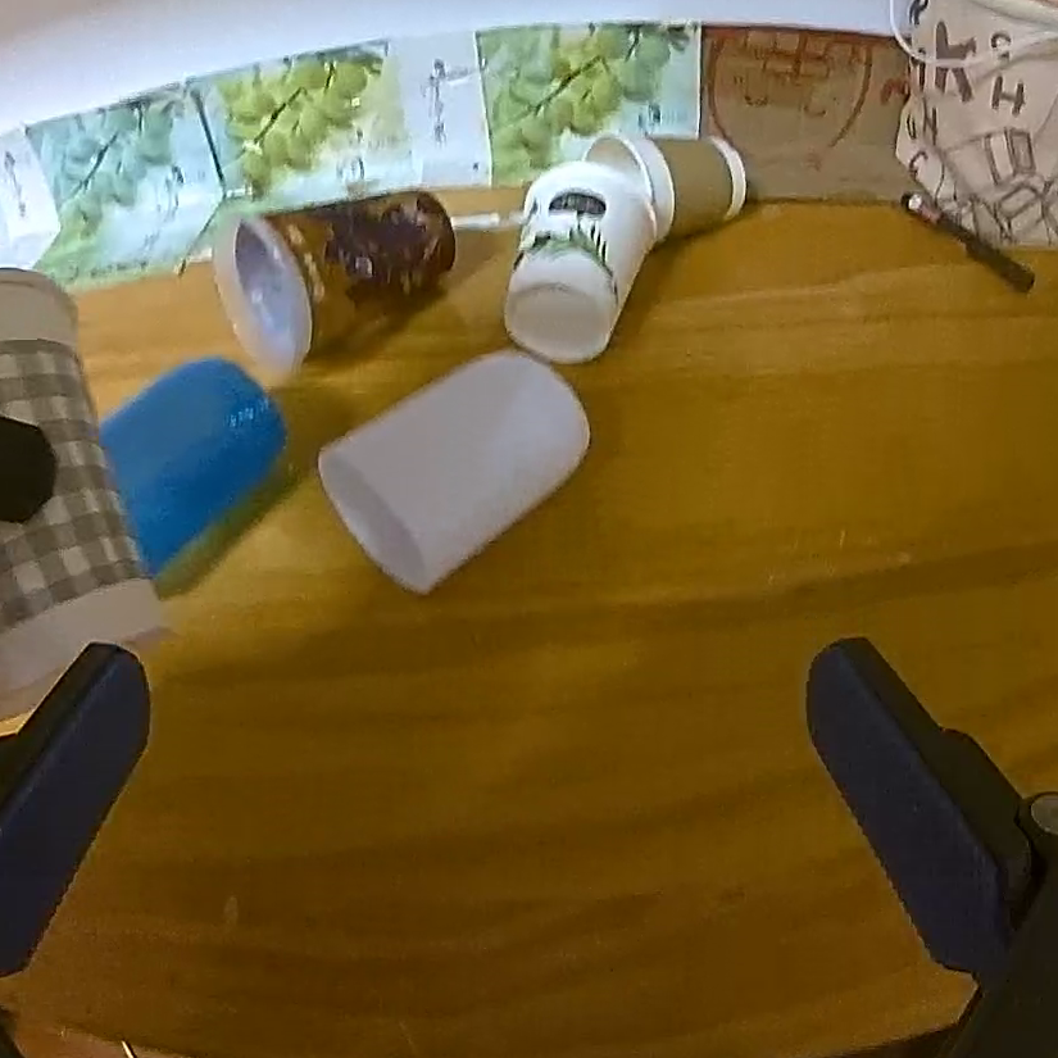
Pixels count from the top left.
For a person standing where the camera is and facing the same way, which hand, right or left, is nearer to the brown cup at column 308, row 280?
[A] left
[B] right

A

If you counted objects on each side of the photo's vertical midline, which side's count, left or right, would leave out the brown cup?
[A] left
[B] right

B

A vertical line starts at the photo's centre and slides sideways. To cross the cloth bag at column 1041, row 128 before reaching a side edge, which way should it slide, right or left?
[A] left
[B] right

B

